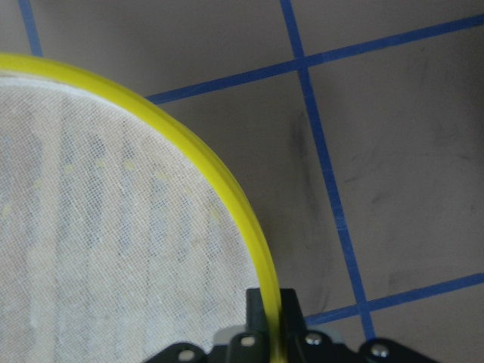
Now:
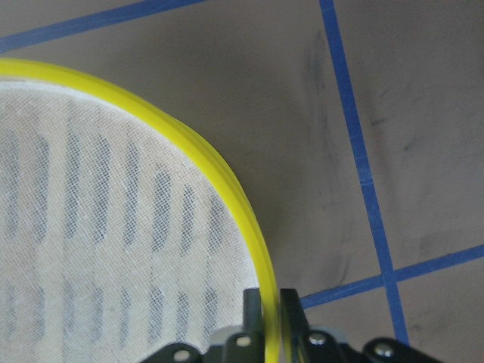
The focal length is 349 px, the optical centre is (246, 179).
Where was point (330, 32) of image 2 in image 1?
[311, 113]
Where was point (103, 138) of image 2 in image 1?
moved
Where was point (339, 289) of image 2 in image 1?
[321, 315]
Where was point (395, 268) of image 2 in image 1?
[368, 299]
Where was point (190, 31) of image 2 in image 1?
[206, 112]
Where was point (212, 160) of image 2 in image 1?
moved
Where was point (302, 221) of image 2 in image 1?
[289, 257]
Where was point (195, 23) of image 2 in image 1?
[209, 106]
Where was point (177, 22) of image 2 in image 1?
[196, 106]
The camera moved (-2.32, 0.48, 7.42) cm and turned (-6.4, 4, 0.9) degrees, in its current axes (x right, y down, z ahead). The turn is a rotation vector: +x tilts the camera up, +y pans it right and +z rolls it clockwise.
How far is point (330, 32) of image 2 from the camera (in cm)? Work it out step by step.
In image 1: (311, 113)
Lens distortion: small
Without the rotation = (311, 113) rotated by (6.4, -4, -0.9) degrees = (286, 72)
Disparity in x = 286 - 330 = -44 px
Pixels from centre = 286 - 246 = 40 px
Depth = (focal length * move right - pixels from centre * move ahead) / disparity = (349 * (-2.32) - 40 * 7.42) / (-44) = (-809.68 - 296.8) / (-44) = -1106.48 / (-44) = 25.1 cm
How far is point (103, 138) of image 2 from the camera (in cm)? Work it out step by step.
In image 1: it moved, so can't triangulate
Depth by eye ≈ 15.4 cm
